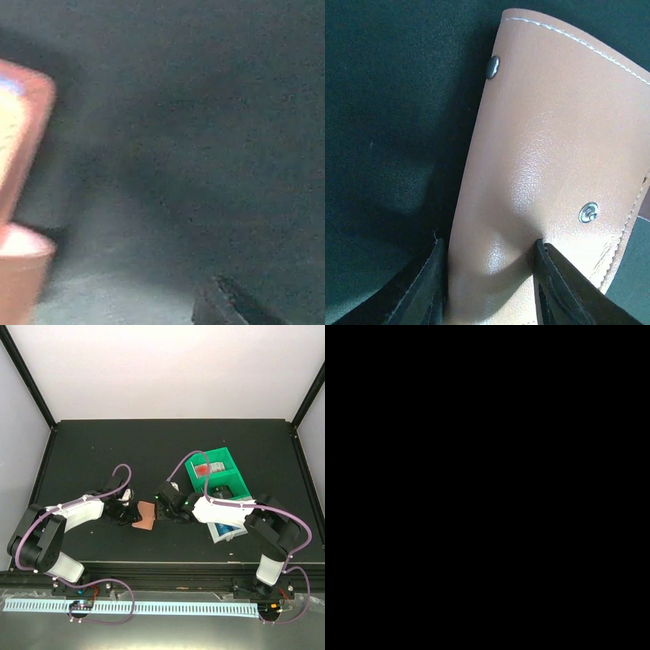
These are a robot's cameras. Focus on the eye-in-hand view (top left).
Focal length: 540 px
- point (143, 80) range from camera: 0.136 metres.
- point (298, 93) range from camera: 0.132 metres.
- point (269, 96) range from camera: 0.133 metres.
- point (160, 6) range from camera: 0.135 metres.
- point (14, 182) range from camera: 0.131 metres.
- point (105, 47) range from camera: 0.137 metres.
